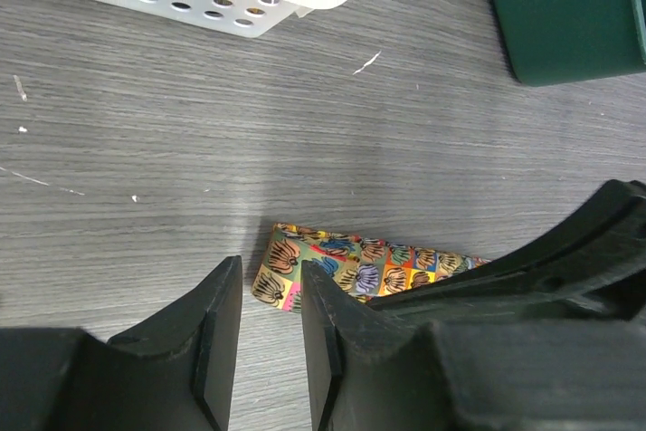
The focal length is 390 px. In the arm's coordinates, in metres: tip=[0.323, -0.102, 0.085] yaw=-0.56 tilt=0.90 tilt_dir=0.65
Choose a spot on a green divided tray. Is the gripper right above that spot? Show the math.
Green divided tray: pixel (575, 40)
Going straight down, the gripper lands at: (217, 245)
Error right in the image ≈ 0.213 m
Error up in the image ≈ 0.123 m
Image right, in the arm's axes = (cos(yaw), sin(yaw)) = (cos(-0.56), sin(-0.56)) = (0.847, -0.531)
Image up, in the arm's axes = (-sin(yaw), cos(yaw)) = (0.531, 0.847)
Move = error right × image right + error up × image up = 0.213 × (0.847, -0.531) + 0.123 × (0.531, 0.847) = (0.246, -0.009) m
New position = tip + move = (0.323, -0.102) + (0.246, -0.009) = (0.569, -0.111) m
Distance to move = √(0.246² + (-0.009)²) = 0.246 m
Lined up (within 0.02 m)? 0.246 ≥ 0.02, so no
